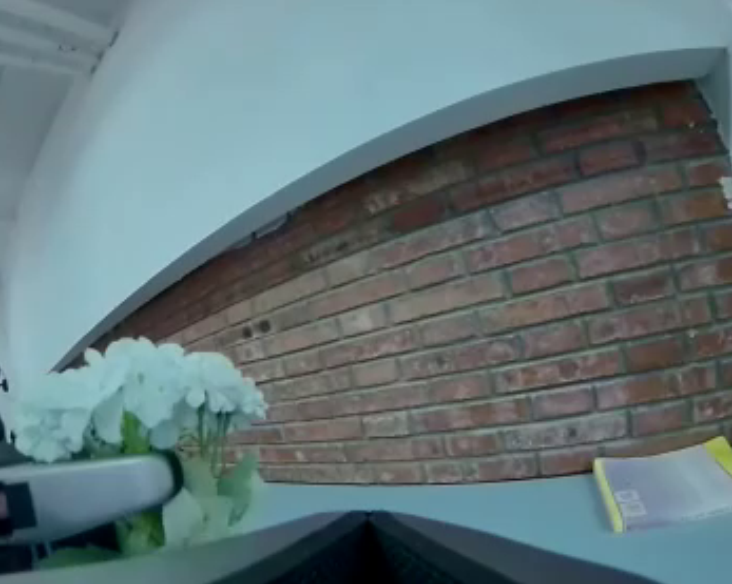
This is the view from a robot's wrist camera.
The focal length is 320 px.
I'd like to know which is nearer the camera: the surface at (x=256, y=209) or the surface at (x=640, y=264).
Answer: the surface at (x=640, y=264)
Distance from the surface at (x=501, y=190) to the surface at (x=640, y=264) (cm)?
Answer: 27.9 cm
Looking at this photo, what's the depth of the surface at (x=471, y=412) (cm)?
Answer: 57.1 cm
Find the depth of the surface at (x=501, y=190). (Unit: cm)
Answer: 56.8 cm
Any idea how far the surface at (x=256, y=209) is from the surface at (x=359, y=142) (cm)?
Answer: 26.8 cm
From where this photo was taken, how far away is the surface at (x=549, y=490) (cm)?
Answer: 44.9 cm
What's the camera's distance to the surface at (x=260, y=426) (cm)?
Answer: 82.1 cm
